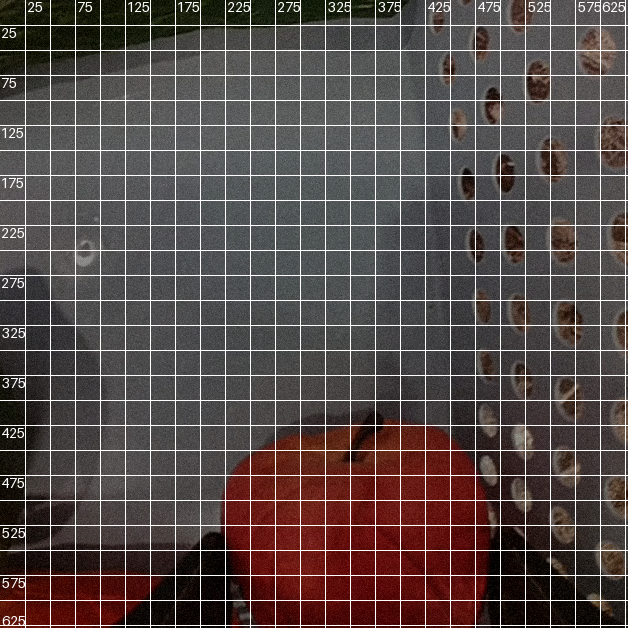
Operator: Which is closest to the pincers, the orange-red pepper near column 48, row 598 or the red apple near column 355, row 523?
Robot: The red apple.
